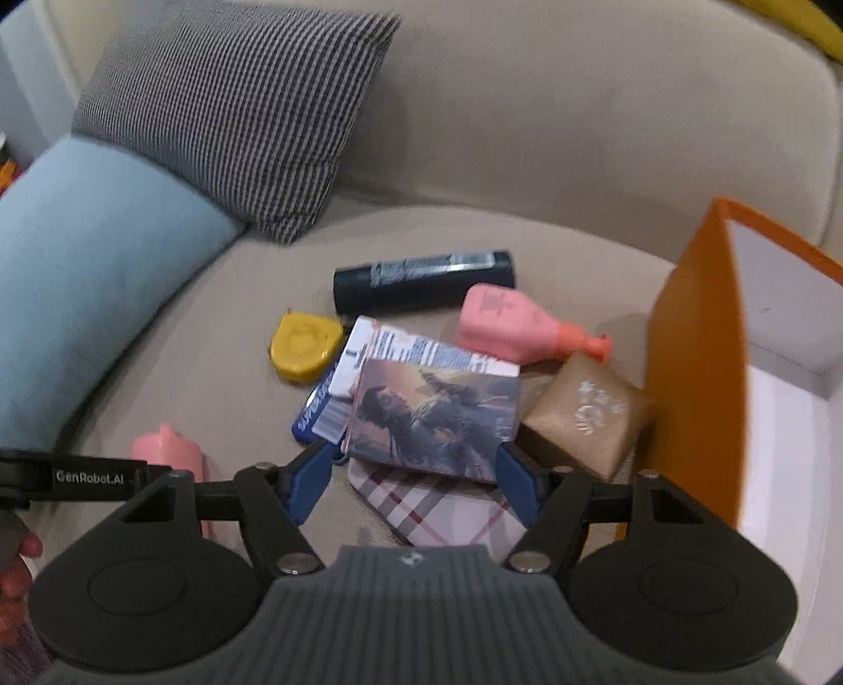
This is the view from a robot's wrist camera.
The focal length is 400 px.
Question: If the orange box at x=696, y=338 had to be moved to sit on the centre marker, should it go left or right?
Answer: left

Question: To approach the yellow tape measure from the side facing the brown packet at x=585, y=417, do I come in from the right or left, in the camera view?
Answer: right

Question: Would a robot that believes the yellow tape measure is further right than the picture book in this view be mistaken?
Answer: yes

Question: Before grasping, the arm should get the brown packet at x=585, y=417 into the image centre. Should the camera yaw left or right?
Answer: right

